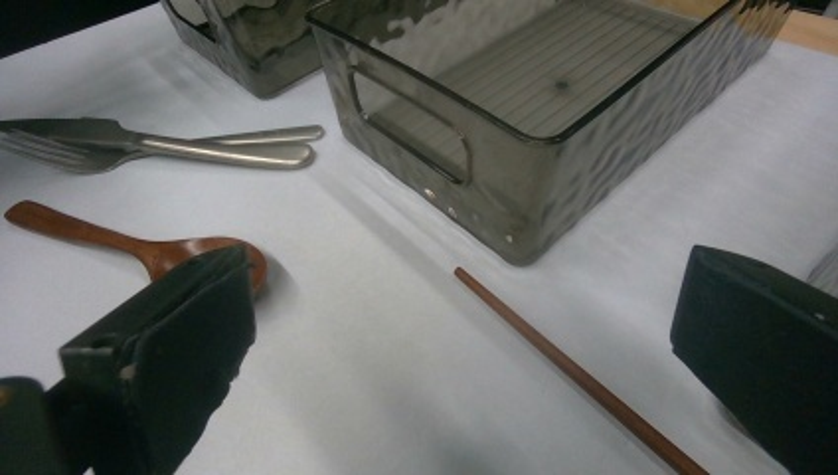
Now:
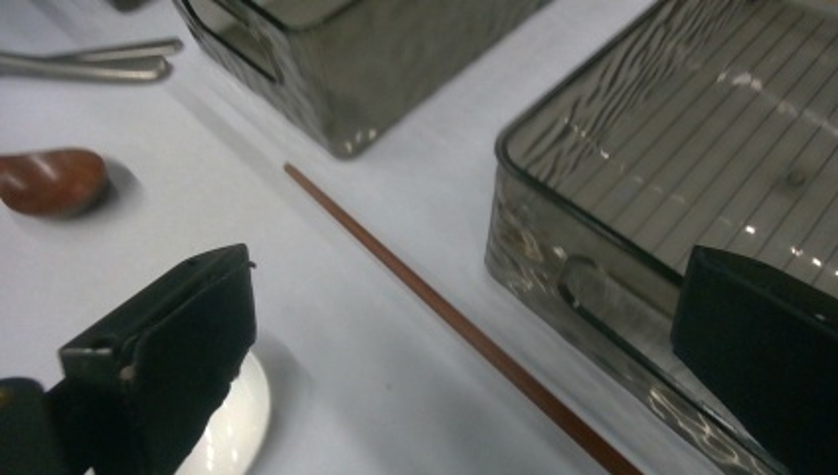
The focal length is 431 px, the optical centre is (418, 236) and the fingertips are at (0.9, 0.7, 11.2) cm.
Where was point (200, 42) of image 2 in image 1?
[351, 133]
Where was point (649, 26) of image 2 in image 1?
out of view
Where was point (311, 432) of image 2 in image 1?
out of view
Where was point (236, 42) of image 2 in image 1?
[405, 137]
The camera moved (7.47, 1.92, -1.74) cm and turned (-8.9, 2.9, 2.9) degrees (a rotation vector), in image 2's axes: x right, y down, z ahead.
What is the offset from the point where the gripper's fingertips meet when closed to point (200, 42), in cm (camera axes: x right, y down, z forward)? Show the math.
In image 1: (351, 133)
Lens distortion: small
With the camera's turn undone = (351, 133) rotated by (8.9, -2.9, -2.9) degrees = (317, 62)
Parallax in x = 317 - 200 = 117 px
Pixels from centre = 317 - 418 = -101 px
Depth = (focal length · move right - pixels from centre · move ahead) / parallax = (431 · 7.47 - (-101) · (-1.74)) / 117 = (3219.57 - 175.74) / 117 = 3043.83 / 117 = 26.0 cm
Right of the camera ≈ -13.3 cm
Down from the camera ≈ -11.8 cm
Offset = (right, down, depth) - fingertips = (-13.3, -11.8, 26.0) - (0.9, 0.7, 11.2) = (-14.2, -12.5, 14.8) cm
If I closed now, would that point be between the fingertips? no
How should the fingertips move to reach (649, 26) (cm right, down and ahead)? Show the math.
In image 1: out of view, so can't triangulate
Estimated depth ≈ 14.9 cm
Right of the camera = (x - centre x) · depth / focal length = (649 - 418) · 14.9 / 431 = 8.0 cm
Down from the camera = (y - centre y) · depth / focal length = (26 - 236) · 14.9 / 431 = -7.3 cm
Offset = (right, down, depth) - fingertips = (8.0, -7.3, 14.9) - (0.9, 0.7, 11.2) = (7.1, -8.0, 3.7) cm
If I closed now, would that point be between the fingertips? no
